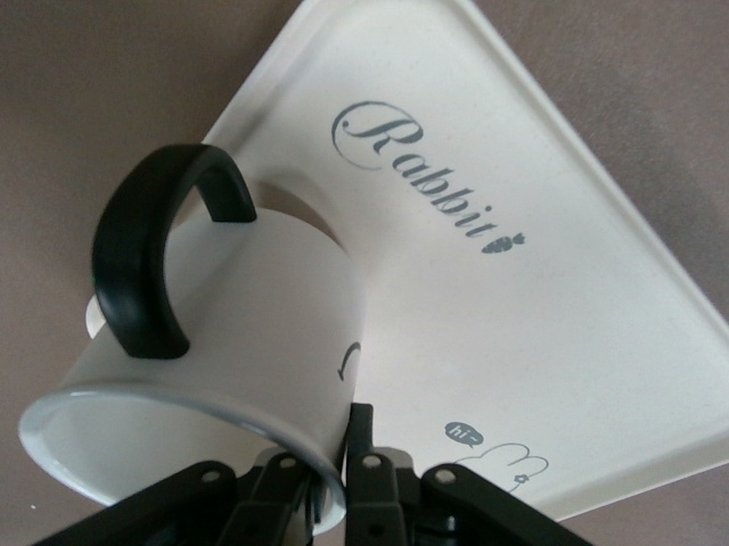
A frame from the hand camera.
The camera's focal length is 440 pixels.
Between the cream tray at 546,341 and the white cup at 227,341, the one that comes first in depth is the white cup.
The surface at 229,308 appears at a camera distance of 0.12 metres.
Out of the surface at 194,114 and the surface at 156,159, the one further from the camera is the surface at 194,114.
Along the camera's viewing axis, the surface at 113,154 is 0.17 metres out.
The distance from the white cup at 227,341 to the surface at 194,114 is 0.09 metres.
